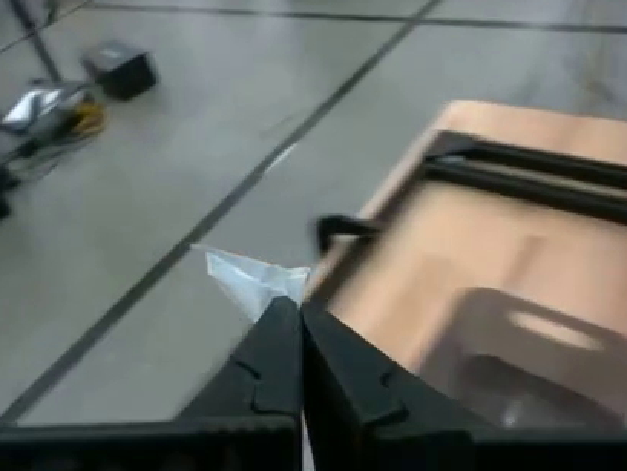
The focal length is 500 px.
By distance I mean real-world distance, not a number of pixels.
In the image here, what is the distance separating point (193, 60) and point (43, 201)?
1.445 metres

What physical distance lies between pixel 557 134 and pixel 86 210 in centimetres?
209.8

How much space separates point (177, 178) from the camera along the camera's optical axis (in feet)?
7.545

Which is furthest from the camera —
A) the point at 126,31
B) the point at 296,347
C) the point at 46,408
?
the point at 126,31

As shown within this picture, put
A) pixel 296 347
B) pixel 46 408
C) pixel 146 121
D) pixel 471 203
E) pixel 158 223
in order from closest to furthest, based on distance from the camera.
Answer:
1. pixel 296 347
2. pixel 471 203
3. pixel 46 408
4. pixel 158 223
5. pixel 146 121

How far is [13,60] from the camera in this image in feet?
11.943

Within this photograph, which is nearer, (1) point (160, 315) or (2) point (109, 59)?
(1) point (160, 315)

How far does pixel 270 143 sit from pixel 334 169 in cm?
41.5

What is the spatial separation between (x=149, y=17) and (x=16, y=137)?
186.4cm

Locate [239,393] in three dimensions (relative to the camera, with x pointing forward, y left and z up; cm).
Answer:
(6.5, 1.0, -2.1)

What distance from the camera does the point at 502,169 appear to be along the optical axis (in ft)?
2.107

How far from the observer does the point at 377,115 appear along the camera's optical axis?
7.739 feet

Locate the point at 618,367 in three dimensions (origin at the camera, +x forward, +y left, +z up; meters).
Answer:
(0.394, -0.225, -0.098)

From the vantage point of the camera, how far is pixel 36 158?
2708 mm

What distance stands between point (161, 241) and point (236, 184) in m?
0.419

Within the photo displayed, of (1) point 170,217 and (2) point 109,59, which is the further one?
(2) point 109,59

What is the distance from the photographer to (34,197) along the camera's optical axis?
2427 millimetres

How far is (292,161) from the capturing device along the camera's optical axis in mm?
2222

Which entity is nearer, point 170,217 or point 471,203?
point 471,203

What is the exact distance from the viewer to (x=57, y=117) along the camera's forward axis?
2.758 metres

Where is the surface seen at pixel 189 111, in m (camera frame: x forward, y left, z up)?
(2.763, 0.709, 0.707)

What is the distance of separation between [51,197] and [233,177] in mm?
989

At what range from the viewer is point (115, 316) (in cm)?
173.4
